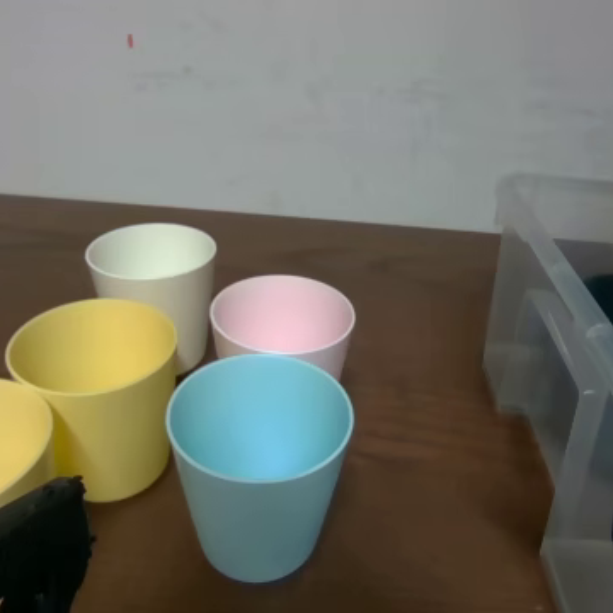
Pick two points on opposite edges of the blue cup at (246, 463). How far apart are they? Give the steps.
Physical span ~ 10.1 cm
Endpoints: (216, 568), (278, 356)
Span in pixels = sqrt((278 - 216)**2 + (568 - 356)**2) = 221 px
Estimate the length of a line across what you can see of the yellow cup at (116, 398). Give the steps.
Physical span ~ 10.6 cm
Endpoints: (69, 304), (156, 477)
Span in pixels = sqrt((156 - 69)**2 + (477 - 304)**2) = 194 px
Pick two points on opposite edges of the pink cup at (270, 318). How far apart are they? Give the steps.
Physical span ~ 8.5 cm
Endpoints: (212, 308), (349, 332)
Span in pixels = sqrt((349 - 212)**2 + (332 - 308)**2) = 139 px
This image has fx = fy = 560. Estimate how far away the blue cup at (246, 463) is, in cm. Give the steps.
Depth = focal length * physical span / span in pixels = 560 * 10.1 / 221 = 25.6 cm
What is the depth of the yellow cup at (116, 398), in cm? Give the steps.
Depth = focal length * physical span / span in pixels = 560 * 10.6 / 194 = 30.6 cm
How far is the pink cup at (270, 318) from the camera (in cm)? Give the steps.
Depth = focal length * physical span / span in pixels = 560 * 8.5 / 139 = 34.2 cm
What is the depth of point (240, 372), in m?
0.267
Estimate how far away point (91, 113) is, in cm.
55.2
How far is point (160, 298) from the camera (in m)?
0.341
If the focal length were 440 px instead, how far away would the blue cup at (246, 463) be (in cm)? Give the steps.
Depth = focal length * physical span / span in pixels = 440 * 10.1 / 221 = 20.1 cm
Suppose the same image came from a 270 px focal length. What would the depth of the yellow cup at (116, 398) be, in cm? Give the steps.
Depth = focal length * physical span / span in pixels = 270 * 10.6 / 194 = 14.8 cm
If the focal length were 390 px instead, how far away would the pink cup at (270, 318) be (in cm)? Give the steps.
Depth = focal length * physical span / span in pixels = 390 * 8.5 / 139 = 23.8 cm
